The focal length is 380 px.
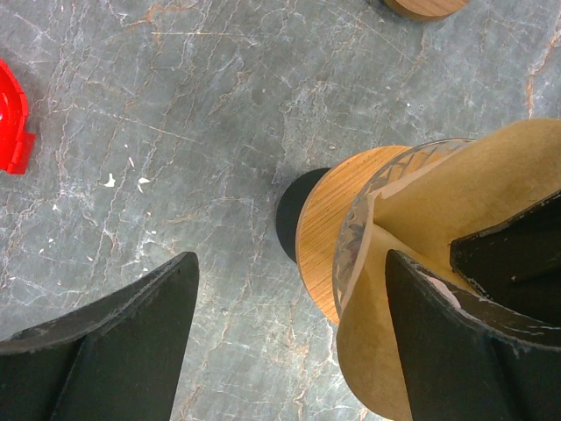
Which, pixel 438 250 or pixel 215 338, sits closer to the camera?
pixel 438 250

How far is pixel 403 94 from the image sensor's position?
33.3cm

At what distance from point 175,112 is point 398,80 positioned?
0.194m

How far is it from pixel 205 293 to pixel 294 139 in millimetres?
150

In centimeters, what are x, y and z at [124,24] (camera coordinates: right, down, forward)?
(-12.1, -14.5, 29.9)

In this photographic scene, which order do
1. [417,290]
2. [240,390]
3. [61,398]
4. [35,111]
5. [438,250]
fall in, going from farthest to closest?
[240,390] → [35,111] → [438,250] → [417,290] → [61,398]

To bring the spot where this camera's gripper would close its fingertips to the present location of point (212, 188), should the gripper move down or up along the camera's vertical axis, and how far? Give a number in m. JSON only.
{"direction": "up", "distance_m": 0.038}

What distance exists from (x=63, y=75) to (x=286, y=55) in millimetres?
175

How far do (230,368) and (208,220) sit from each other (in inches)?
5.13

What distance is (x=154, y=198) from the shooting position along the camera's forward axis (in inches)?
12.26

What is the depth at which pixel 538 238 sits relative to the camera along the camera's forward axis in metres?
0.124

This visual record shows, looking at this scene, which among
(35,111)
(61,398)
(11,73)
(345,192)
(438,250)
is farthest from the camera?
(35,111)

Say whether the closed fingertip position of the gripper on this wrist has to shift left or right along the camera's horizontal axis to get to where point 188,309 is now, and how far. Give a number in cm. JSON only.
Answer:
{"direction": "left", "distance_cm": 3.6}

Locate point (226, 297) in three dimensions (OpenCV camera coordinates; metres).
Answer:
(-0.046, 0.074, 0.325)

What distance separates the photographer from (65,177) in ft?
0.989

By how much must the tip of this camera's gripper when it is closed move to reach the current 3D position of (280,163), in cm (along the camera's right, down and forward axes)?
(-0.3, -5.9, 17.4)

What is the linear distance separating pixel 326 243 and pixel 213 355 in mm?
197

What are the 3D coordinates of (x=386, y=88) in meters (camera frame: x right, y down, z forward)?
(0.093, -0.108, 0.330)

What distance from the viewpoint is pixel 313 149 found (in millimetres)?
326

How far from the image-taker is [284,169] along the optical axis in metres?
0.324

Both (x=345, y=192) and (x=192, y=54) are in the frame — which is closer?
(x=345, y=192)

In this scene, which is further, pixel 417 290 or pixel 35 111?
pixel 35 111

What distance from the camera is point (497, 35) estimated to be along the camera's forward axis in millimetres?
341

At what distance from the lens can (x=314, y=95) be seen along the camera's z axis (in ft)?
1.058

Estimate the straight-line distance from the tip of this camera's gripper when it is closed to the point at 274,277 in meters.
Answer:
0.184

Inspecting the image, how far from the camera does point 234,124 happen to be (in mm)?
316

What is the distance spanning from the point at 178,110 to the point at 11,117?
114 mm
